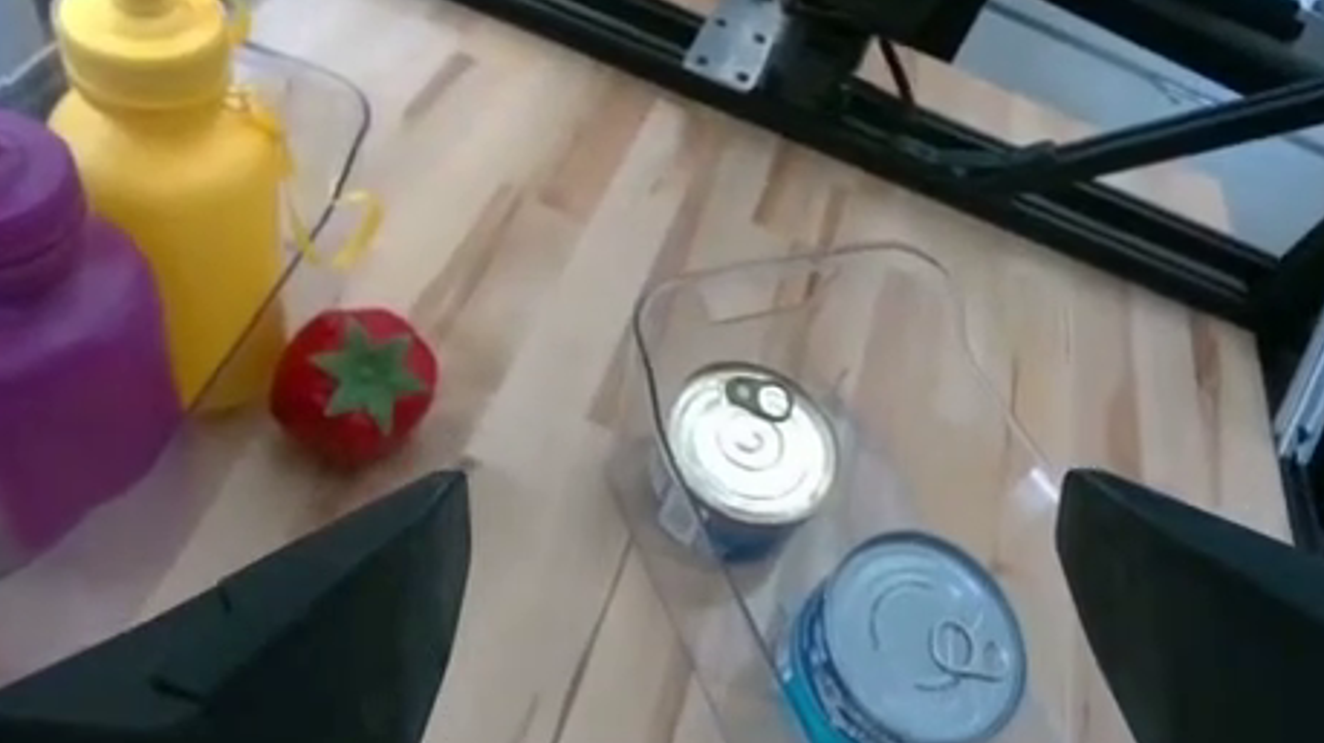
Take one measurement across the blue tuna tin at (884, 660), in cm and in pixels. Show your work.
True span: about 9.9 cm
Edges: (790, 708), (1007, 599)
Span in pixels = sqrt((1007 - 790)^2 + (708 - 599)^2) = 243 px
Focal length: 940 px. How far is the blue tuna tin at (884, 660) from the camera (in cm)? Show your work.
Distance = focal length * true span / span in pixels = 940 * 9.9 / 243 = 38.3 cm
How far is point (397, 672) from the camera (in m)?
0.086
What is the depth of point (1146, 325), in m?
0.631
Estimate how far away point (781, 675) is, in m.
0.398
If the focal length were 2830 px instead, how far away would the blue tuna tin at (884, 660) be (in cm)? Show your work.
Distance = focal length * true span / span in pixels = 2830 * 9.9 / 243 = 115.3 cm
